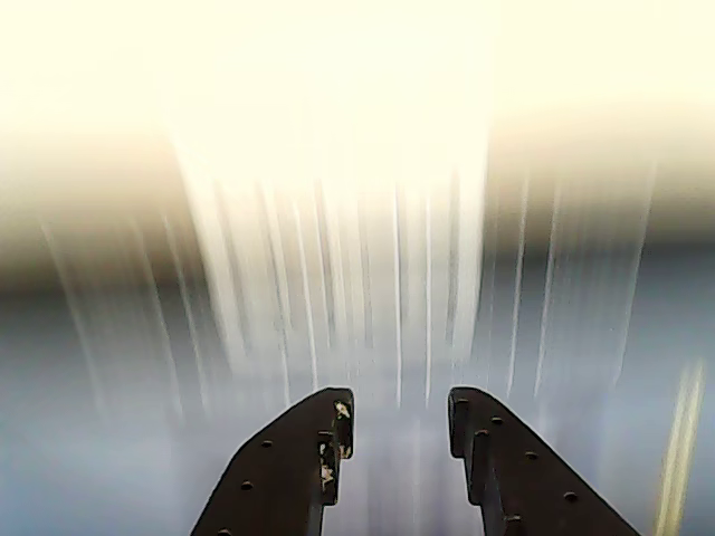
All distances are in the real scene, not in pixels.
pixel [152, 359] → pixel [375, 391] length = 9 cm
pixel [152, 359] camera distance = 28 cm
distance pixel [69, 329] to pixel [317, 91] = 13 cm
pixel [375, 391] compared to pixel [459, 55], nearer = Pixel [459, 55]
d(pixel [370, 143], pixel [459, 55]) = 4 cm
pixel [326, 79] camera range = 24 cm
pixel [69, 329] depth from viewpoint = 27 cm
pixel [317, 91] z-depth = 24 cm
